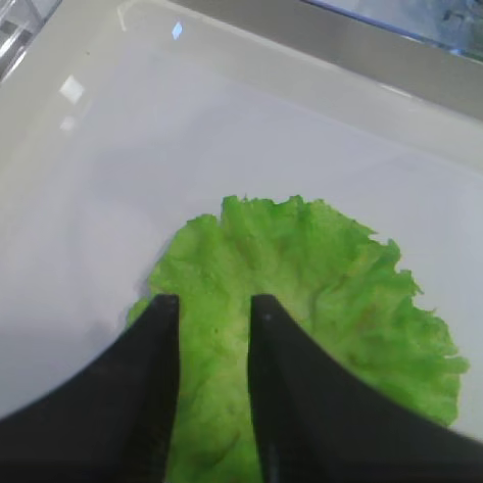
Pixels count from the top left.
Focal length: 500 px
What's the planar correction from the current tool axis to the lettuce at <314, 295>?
4.1 cm to the right, then 3.2 cm down.

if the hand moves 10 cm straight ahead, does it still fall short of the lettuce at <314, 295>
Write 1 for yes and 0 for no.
0

